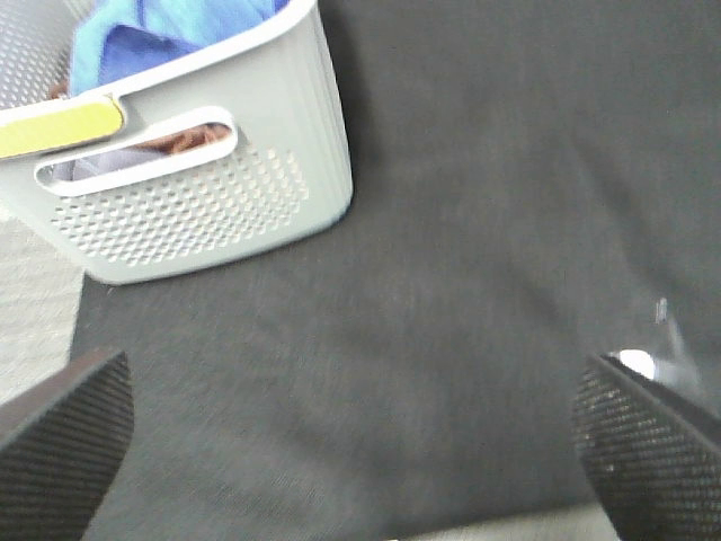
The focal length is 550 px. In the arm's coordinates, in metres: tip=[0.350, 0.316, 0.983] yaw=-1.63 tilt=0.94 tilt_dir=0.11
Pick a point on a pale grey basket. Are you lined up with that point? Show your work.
Pale grey basket: at (204, 192)
Spot straight below the gripper: (446, 522)
Offset right in the picture ~ -0.140 m
Offset up in the picture ~ 0.194 m
Picture right, in the arm's axes = (cos(yaw), sin(yaw)) = (cos(-1.63), sin(-1.63)) = (-0.059, -0.998)
Picture up, in the arm's axes = (-sin(yaw), cos(yaw)) = (0.998, -0.059)
Move = offset right * picture right + offset up * picture up = -0.140 * (-0.059, -0.998) + 0.194 * (0.998, -0.059) = (0.202, 0.128) m
Target = tip + move = (0.350, 0.316) + (0.202, 0.128) = (0.552, 0.444) m
Distance to move = sqrt(0.202**2 + 0.128**2) = 0.239 m
Lined up (within 0.02 m)? 0.239 >= 0.02, so no
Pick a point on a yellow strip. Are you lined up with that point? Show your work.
Yellow strip: at (56, 126)
Spot straight below the gripper: (446, 522)
Offset right in the picture ~ -0.178 m
Offset up in the picture ~ 0.175 m
Picture right, in the arm's axes = (cos(yaw), sin(yaw)) = (cos(-1.63), sin(-1.63)) = (-0.059, -0.998)
Picture up, in the arm's axes = (-sin(yaw), cos(yaw)) = (0.998, -0.059)
Move = offset right * picture right + offset up * picture up = -0.178 * (-0.059, -0.998) + 0.175 * (0.998, -0.059) = (0.185, 0.167) m
Target = tip + move = (0.350, 0.316) + (0.185, 0.167) = (0.535, 0.483) m
Distance to move = sqrt(0.185**2 + 0.167**2) = 0.249 m
Lined up (within 0.02 m)? 0.249 >= 0.02, so no
